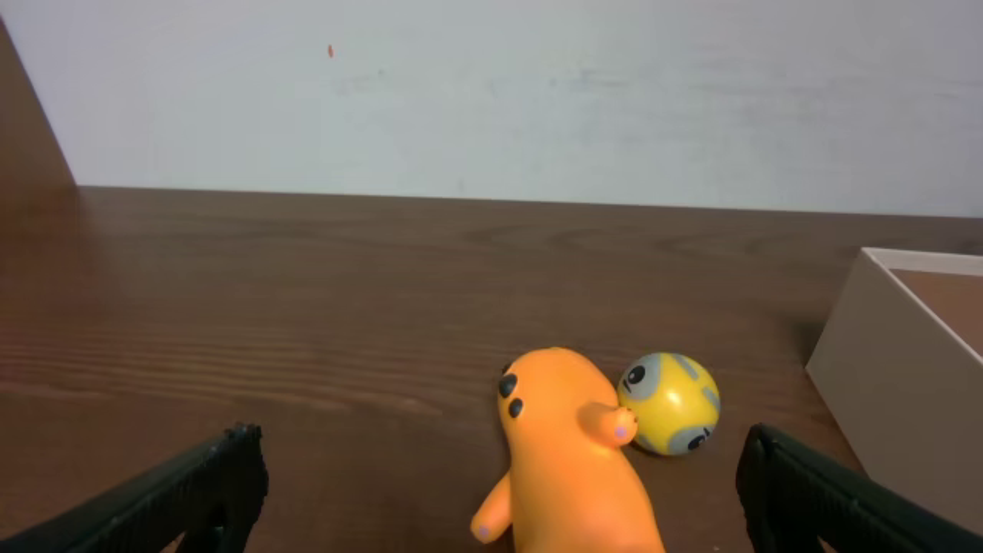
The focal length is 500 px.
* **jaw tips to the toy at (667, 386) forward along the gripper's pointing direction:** 15.5 cm
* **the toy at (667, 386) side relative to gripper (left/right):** right
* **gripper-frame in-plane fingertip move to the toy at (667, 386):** 9.8 cm right / 10.6 cm down
